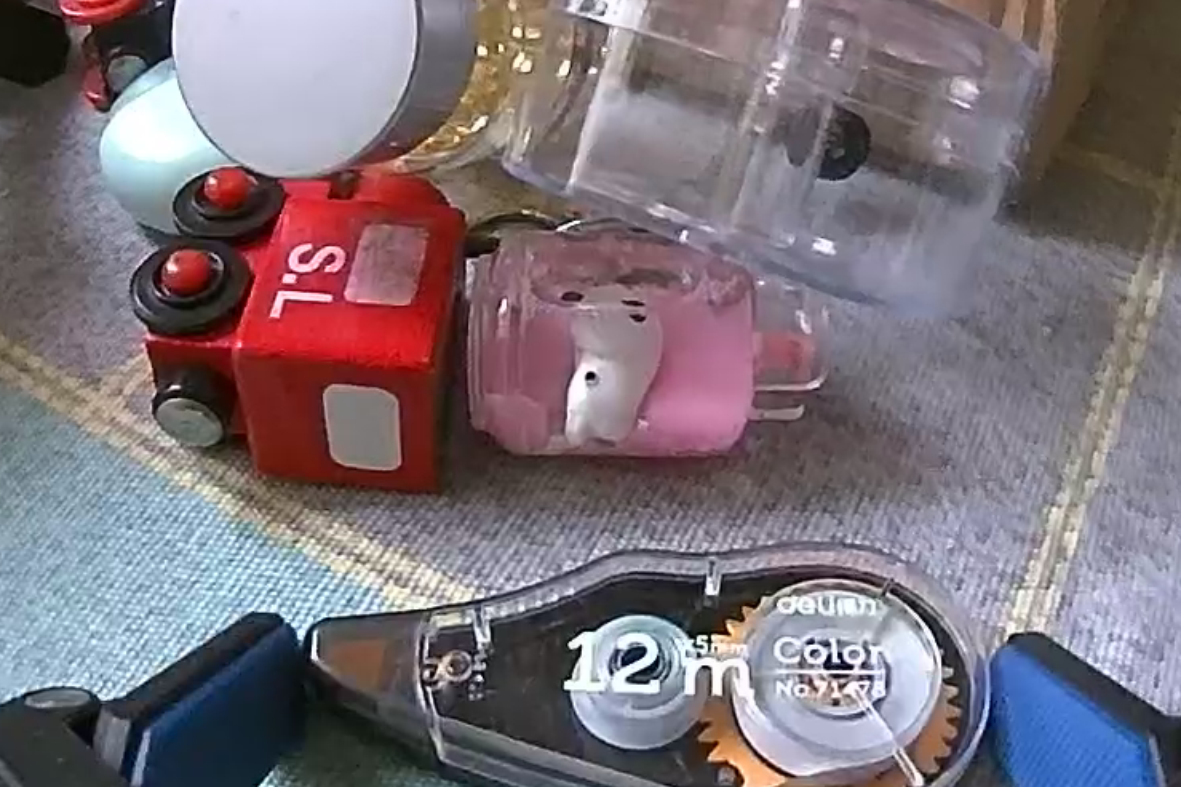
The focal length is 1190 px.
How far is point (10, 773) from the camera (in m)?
0.076
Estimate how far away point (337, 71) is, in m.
0.149
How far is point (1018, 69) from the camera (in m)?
0.150
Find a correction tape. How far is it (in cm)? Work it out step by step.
Position in the image: (672, 690)
Edges: (328, 691), (988, 691)
Span in pixels = 988 - 328 = 660 px
Actual span: about 7.9 cm
Distance from the camera = focal length * actual span / span in pixels = 1190 * 7.9 / 660 = 14.2 cm
